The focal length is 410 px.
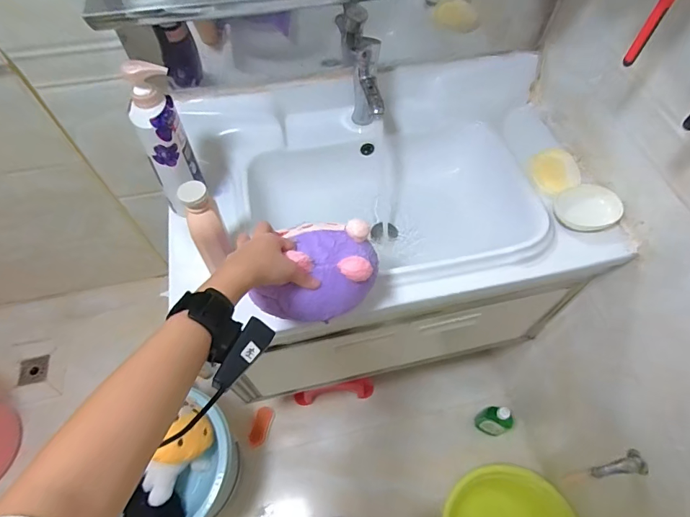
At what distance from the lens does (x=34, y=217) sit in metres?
1.171

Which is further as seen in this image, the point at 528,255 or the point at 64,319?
the point at 64,319

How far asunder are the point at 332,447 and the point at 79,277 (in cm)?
96.7

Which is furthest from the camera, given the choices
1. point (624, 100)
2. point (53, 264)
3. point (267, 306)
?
point (53, 264)

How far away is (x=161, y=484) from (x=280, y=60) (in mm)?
1035

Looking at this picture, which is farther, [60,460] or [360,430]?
[360,430]

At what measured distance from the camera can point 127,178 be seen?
37.09 inches

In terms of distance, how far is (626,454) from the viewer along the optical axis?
2.727 ft

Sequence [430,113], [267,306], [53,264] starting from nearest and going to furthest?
[267,306] → [430,113] → [53,264]

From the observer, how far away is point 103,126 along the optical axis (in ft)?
2.683

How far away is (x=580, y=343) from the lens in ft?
2.947

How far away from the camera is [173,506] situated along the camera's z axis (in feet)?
3.048

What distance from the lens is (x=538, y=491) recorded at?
1094 mm

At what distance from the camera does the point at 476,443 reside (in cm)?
129.5

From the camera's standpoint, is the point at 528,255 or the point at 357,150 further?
the point at 357,150

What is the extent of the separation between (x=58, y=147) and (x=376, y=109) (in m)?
0.832

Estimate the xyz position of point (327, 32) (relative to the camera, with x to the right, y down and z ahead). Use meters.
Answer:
(-0.043, -0.578, 1.039)

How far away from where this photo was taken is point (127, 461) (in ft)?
0.879

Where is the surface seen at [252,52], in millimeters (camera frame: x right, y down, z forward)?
(-231, -519, 1026)

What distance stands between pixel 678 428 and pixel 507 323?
0.445 meters

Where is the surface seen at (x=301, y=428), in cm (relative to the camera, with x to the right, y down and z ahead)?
(-13.3, 51.6, 124.0)

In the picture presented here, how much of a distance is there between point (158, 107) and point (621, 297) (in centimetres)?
86.6

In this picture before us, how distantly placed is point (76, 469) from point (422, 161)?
0.760 meters
